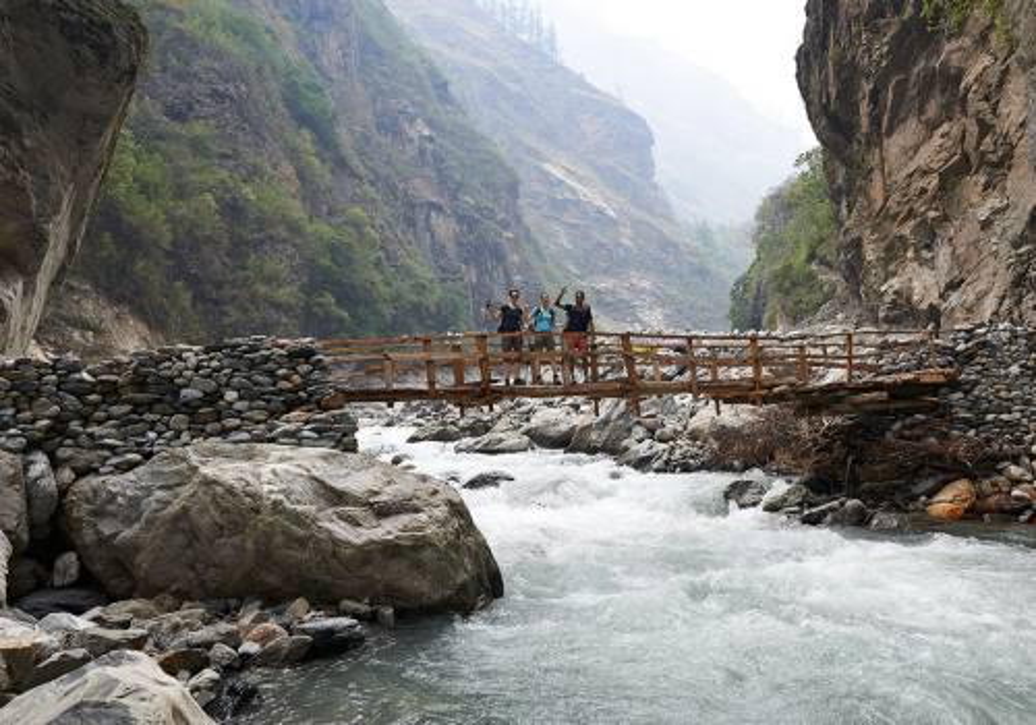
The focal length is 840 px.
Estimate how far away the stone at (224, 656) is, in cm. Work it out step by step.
Edge pixels: (208, 656), (239, 656)
Actual size ~ 28.1 cm
Size in pixels = 239 - 208 = 31 px
Distance from the camera = focal length * actual size / size in pixels = 840 * 28.1 / 31 = 761.4 cm
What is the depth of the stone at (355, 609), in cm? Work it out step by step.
Edge pixels: (338, 604), (373, 615)
Actual size ~ 39.3 cm
Size in pixels = sqrt((373 - 338)**2 + (615 - 604)**2) = 37 px
Distance from the camera = focal length * actual size / size in pixels = 840 * 39.3 / 37 = 892.2 cm
